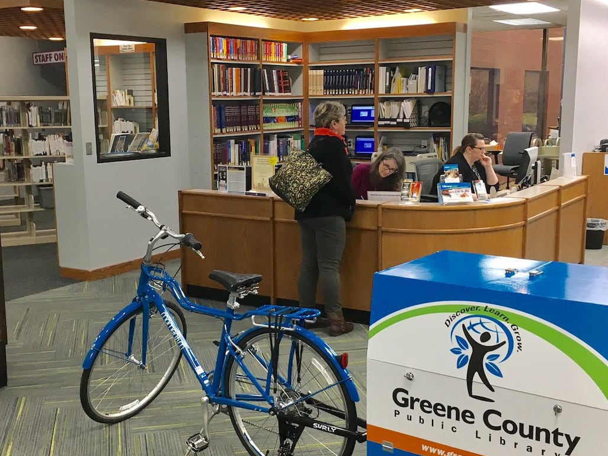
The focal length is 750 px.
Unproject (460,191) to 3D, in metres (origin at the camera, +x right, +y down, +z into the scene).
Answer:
(1.13, -0.26, 5.46)

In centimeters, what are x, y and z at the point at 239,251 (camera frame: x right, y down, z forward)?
(-54, 19, 618)

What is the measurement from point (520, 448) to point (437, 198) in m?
3.89

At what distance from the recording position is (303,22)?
33.1ft

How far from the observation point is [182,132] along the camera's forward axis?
8274 mm

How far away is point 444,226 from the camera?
5391 mm

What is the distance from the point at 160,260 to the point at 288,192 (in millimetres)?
2694

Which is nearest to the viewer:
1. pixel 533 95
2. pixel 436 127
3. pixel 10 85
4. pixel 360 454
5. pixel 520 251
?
pixel 360 454

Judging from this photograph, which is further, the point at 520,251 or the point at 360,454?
the point at 520,251

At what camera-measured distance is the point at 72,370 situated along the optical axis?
15.6 feet

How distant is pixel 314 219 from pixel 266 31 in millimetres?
4435

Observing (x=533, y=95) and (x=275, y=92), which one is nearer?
(x=275, y=92)

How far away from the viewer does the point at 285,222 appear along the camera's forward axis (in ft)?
19.3

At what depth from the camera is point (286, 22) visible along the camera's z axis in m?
9.77

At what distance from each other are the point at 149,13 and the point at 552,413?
21.5ft

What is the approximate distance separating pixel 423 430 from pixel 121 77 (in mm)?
6166

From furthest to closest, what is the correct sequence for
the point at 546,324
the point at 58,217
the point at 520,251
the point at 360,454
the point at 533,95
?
the point at 533,95, the point at 58,217, the point at 520,251, the point at 360,454, the point at 546,324

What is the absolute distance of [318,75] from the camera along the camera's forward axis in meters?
9.78

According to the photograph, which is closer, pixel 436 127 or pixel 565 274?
pixel 565 274

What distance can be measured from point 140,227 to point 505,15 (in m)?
7.60

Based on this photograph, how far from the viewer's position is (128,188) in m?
7.55

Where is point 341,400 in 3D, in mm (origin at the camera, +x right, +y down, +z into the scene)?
(155, 727, 3127)

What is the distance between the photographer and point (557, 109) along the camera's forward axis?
15.4 m
